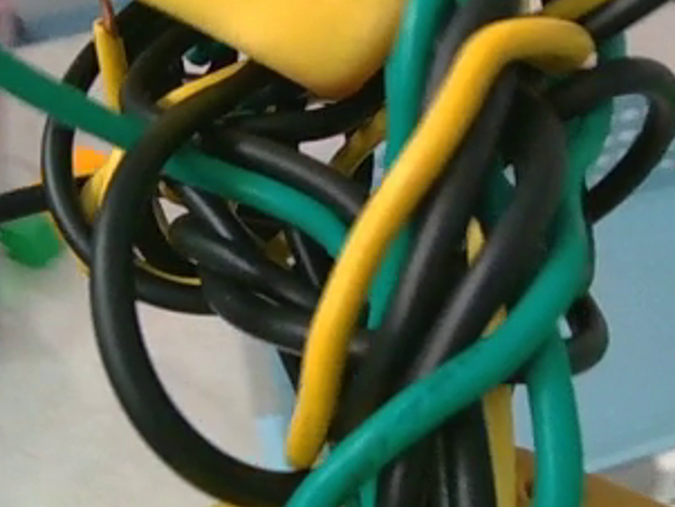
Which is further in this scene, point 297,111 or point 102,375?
point 102,375

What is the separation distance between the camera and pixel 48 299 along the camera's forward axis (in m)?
0.556

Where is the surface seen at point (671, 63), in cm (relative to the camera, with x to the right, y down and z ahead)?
(24.7, -14.0, 62.2)

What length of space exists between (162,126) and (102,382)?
0.450 m

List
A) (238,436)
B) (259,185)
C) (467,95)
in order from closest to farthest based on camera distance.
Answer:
(467,95)
(259,185)
(238,436)

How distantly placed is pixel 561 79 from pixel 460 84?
12 millimetres

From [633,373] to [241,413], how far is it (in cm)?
21.0

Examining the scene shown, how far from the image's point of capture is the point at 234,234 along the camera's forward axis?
0.088m

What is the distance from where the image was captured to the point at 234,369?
50.5 cm

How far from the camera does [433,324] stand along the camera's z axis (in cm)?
6.4

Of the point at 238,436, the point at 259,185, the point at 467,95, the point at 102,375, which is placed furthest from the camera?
the point at 102,375

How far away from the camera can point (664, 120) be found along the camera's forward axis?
0.264ft

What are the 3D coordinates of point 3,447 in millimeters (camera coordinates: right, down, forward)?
(-175, 101, 493)

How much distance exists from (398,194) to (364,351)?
12 mm

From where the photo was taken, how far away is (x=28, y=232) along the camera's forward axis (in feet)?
1.815

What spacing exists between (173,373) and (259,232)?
43.2 cm

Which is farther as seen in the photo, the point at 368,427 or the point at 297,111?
the point at 297,111

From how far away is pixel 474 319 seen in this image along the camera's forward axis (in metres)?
0.062

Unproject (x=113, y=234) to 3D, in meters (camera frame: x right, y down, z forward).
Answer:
(-0.019, -0.002, 0.079)

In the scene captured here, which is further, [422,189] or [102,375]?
[102,375]

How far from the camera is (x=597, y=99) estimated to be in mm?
70

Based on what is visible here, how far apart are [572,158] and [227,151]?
34mm

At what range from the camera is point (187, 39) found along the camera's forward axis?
9.8 cm
